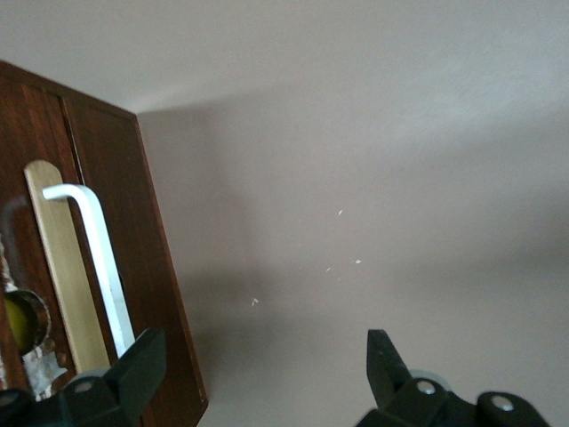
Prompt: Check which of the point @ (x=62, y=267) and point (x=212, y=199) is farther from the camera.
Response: Point (x=212, y=199)

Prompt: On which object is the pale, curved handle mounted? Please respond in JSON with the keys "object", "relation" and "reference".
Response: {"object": "pale curved handle", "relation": "on", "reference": "dark brown wooden door"}

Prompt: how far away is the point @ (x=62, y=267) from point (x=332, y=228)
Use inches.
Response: 9.5 inches

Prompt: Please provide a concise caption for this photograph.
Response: Robot gripper near a brown door with a handle

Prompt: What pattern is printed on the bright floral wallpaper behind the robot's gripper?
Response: None; the wall is plain and greyish.

